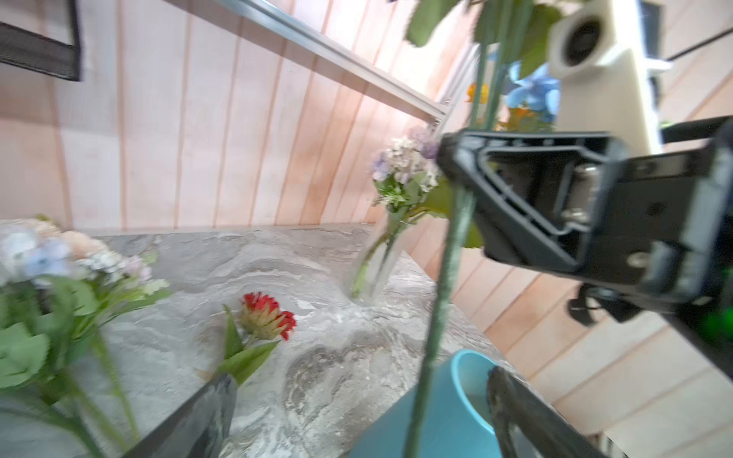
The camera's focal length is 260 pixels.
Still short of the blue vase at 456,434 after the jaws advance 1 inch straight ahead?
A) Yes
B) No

A)

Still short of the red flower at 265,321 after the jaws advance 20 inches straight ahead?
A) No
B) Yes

A)

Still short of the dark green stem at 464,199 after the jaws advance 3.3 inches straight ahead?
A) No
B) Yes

A)

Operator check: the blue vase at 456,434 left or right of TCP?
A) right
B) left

A)

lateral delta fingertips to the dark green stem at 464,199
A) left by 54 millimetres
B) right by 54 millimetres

B)

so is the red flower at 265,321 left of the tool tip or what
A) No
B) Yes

B)

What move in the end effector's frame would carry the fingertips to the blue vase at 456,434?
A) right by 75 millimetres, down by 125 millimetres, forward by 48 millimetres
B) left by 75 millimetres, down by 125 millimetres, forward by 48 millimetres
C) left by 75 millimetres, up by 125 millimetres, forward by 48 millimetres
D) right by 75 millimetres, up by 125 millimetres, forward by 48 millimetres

A)

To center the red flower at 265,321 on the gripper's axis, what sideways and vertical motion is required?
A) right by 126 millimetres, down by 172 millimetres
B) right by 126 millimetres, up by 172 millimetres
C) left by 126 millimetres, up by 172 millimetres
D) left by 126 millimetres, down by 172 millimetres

D)

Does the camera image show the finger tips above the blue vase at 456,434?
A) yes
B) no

A)

